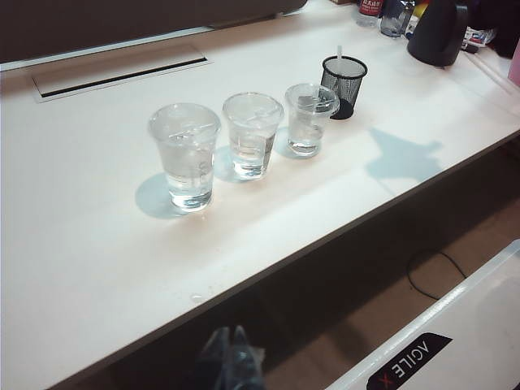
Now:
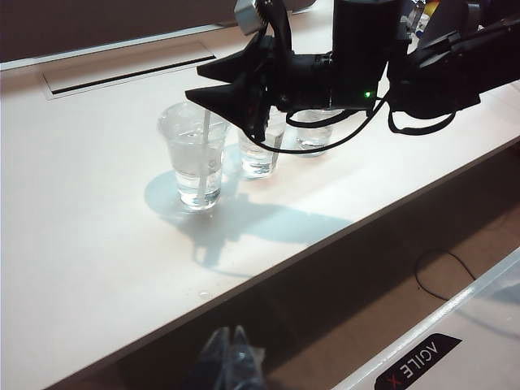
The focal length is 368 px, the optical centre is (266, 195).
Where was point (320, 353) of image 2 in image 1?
[314, 354]
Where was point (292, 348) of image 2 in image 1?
[286, 350]
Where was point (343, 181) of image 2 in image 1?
[334, 182]
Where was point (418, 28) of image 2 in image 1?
[407, 30]
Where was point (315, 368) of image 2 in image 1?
[309, 369]
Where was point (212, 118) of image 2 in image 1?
[202, 120]
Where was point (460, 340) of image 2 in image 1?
[450, 339]
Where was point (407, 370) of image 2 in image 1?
[399, 369]
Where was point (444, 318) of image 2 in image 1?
[434, 317]
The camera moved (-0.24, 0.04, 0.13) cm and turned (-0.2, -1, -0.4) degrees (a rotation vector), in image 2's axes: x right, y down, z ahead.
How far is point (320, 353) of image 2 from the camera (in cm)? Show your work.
In image 1: (314, 354)
Lens distortion: small
Without the rotation = (314, 354) rotated by (0.2, 1, 0.4) degrees = (319, 353)
Parallax in x = 319 - 320 = -1 px, too small to triangulate
Depth by eye ~ 119.7 cm
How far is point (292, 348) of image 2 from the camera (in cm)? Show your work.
In image 1: (286, 350)
Lens distortion: small
Without the rotation = (286, 350) rotated by (0.2, 1, 0.4) degrees = (291, 349)
Parallax in x = 291 - 292 = -1 px, too small to triangulate
Depth by eye ~ 119.9 cm
